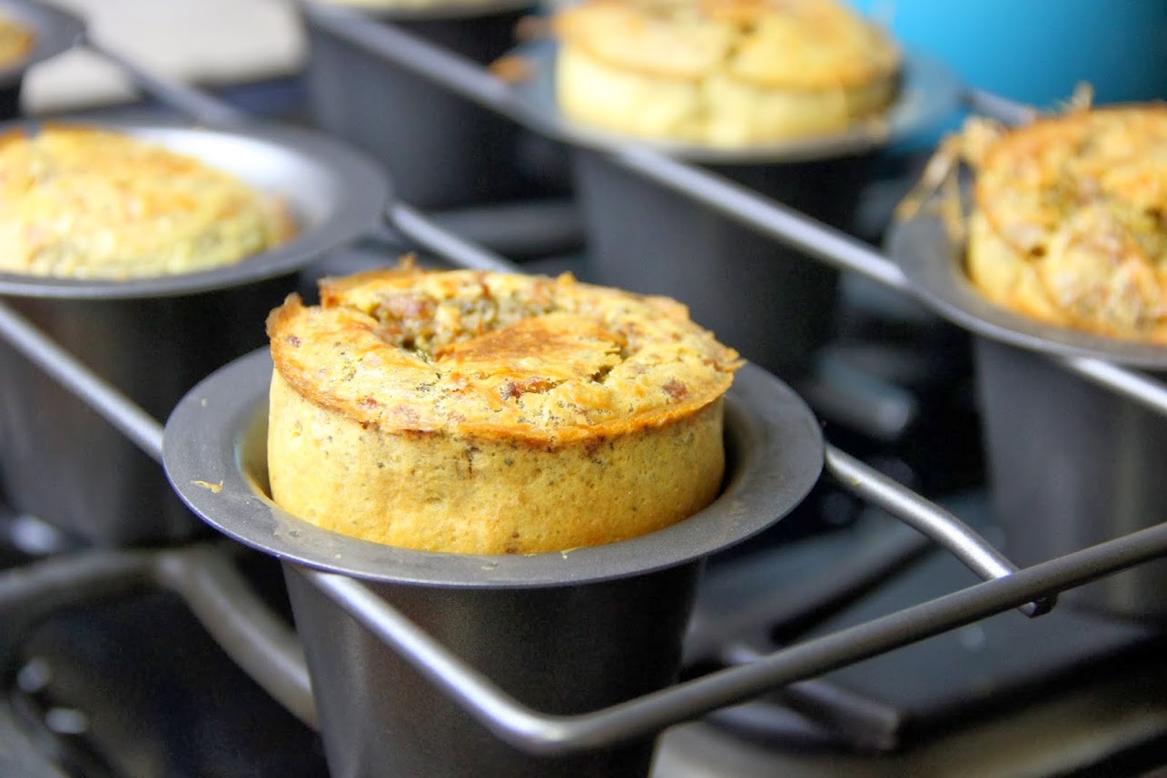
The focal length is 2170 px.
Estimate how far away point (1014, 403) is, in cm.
41.2
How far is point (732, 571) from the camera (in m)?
0.467
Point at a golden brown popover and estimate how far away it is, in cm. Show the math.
Location: (491, 412)
Endpoints: (271, 405), (719, 418)
Apparent size = sqrt((719 - 271)^2 + (418 - 405)^2) = 448 px
Real size ≈ 6.9 cm
Depth = focal length * real size / apparent size = 2170 * 6.9 / 448 = 33.4 cm
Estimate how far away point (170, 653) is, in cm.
43.8
